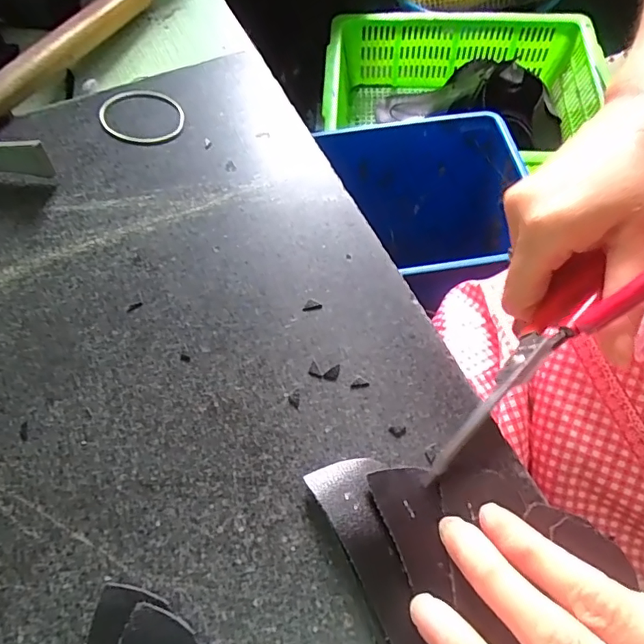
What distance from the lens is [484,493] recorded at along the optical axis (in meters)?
0.213

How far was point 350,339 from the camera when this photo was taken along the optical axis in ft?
0.817

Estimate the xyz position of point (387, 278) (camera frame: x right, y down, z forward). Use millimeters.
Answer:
(35, -23, 266)

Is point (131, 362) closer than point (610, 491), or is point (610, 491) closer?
point (131, 362)

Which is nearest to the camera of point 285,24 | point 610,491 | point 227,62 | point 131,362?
point 131,362

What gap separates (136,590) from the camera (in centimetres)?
19.4

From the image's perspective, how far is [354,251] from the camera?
27.4 cm

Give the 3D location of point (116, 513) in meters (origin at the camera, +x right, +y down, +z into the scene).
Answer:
(-0.086, 0.080, 0.212)

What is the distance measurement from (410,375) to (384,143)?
60.2 cm

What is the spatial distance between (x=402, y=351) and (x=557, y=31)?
1004mm

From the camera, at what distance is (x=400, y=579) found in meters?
0.193

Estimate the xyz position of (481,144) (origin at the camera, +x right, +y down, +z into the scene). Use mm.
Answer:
(251, -278, 791)

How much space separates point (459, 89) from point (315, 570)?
977mm

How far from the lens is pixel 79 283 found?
266 mm

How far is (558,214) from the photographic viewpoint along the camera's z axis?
0.230 meters

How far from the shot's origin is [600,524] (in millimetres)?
295

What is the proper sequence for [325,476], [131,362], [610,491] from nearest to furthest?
[325,476], [131,362], [610,491]

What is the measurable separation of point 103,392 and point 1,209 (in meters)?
0.139

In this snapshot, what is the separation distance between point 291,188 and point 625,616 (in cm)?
24.7

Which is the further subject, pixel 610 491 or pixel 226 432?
pixel 610 491

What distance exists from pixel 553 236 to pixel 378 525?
0.151 metres

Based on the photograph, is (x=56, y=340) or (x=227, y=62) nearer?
(x=56, y=340)

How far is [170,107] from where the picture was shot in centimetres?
32.9
